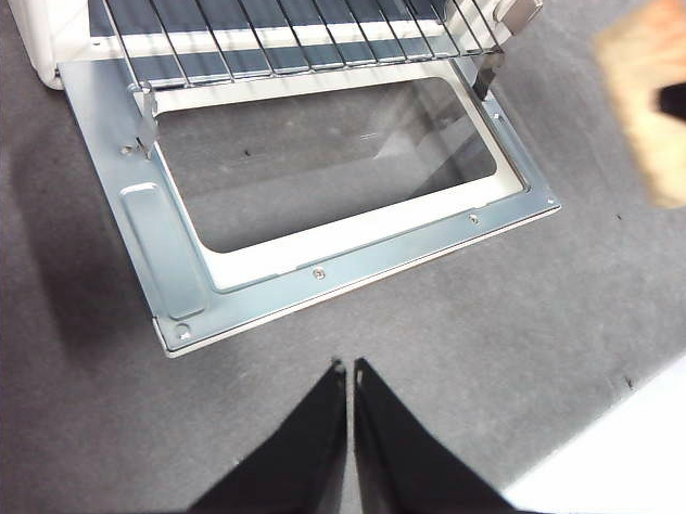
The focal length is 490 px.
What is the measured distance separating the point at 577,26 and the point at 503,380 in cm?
45.4

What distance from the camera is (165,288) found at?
0.749ft

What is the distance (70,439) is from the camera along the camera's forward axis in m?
0.227

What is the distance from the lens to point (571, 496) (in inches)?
12.55

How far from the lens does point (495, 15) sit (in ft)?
1.281

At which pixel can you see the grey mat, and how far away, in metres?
(518, 321), 0.359 metres

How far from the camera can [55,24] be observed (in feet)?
0.747

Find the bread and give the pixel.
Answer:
(647,93)

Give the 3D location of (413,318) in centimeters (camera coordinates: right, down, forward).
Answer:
(4.6, 4.1, 32.4)

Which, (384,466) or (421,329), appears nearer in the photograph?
(384,466)

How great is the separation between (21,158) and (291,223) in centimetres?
15.0

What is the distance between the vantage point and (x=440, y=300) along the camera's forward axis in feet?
1.111

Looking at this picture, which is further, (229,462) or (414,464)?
(229,462)

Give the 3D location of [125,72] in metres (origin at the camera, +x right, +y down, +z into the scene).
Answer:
(-0.115, -0.098, 0.265)

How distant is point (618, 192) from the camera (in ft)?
1.552

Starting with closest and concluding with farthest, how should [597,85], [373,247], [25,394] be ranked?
[25,394] < [373,247] < [597,85]

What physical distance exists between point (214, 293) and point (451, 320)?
0.559ft

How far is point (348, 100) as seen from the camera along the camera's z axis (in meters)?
0.378

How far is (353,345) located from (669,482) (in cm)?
26.3
